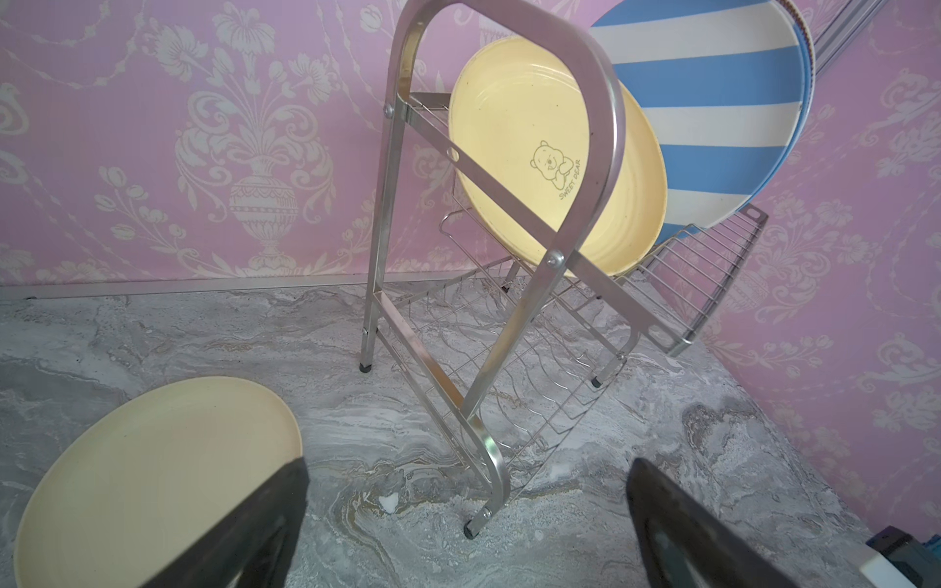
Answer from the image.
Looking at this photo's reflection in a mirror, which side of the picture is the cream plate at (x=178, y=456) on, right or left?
right
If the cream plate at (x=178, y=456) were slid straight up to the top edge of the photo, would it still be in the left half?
yes
